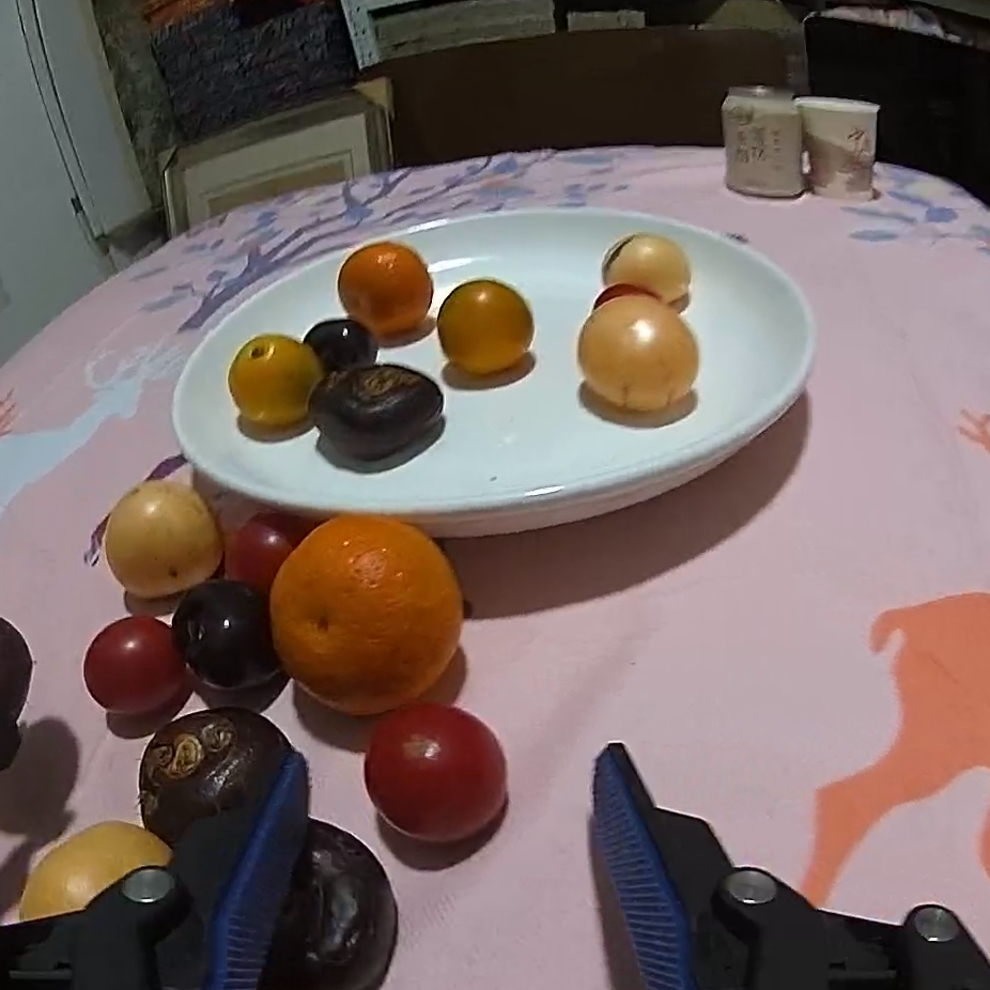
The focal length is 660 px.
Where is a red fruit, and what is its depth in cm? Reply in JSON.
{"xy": [434, 763], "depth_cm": 12.5}
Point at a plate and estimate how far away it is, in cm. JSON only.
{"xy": [523, 454], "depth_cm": 21.5}
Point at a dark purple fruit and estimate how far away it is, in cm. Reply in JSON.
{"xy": [220, 623], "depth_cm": 16.3}
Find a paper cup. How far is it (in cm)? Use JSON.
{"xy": [837, 127], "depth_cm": 34.6}
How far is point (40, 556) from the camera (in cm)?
25.2
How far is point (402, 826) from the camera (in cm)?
13.0
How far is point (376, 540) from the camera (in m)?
0.148
